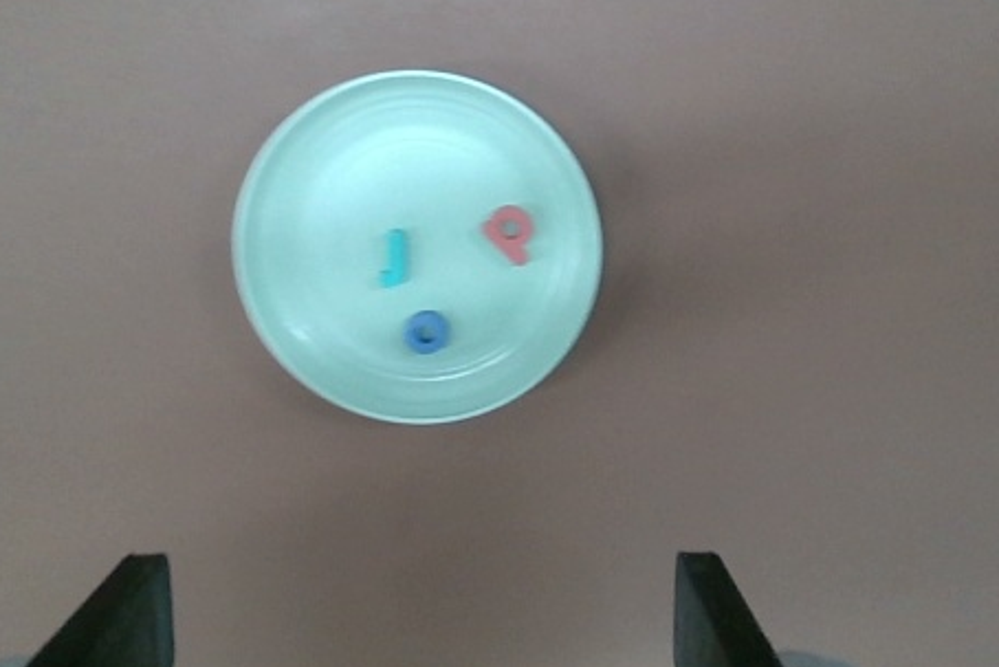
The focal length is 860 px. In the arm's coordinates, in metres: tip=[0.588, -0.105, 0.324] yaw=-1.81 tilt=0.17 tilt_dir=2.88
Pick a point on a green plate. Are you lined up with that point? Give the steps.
Green plate: pixel (416, 223)
Going straight down, the gripper lands at: (463, 215)
Gap right in the image ≈ -0.026 m
Gap up in the image ≈ -0.004 m
Image right, in the arm's axes = (cos(yaw), sin(yaw)) = (cos(-1.81), sin(-1.81)) = (-0.237, -0.972)
Image up, in the arm's axes = (-sin(yaw), cos(yaw)) = (0.972, -0.237)
Move = gap right · image right + gap up · image up = -0.026 · (-0.237, -0.972) + (-0.004) · (0.972, -0.237) = (0.002, 0.026) m
New position = tip + move = (0.588, -0.105) + (0.002, 0.026) = (0.590, -0.079) m
Length of the move = √(0.002² + 0.026²) = 0.026 m
Lined up (within 0.02 m)? 0.026 ≥ 0.02, so no
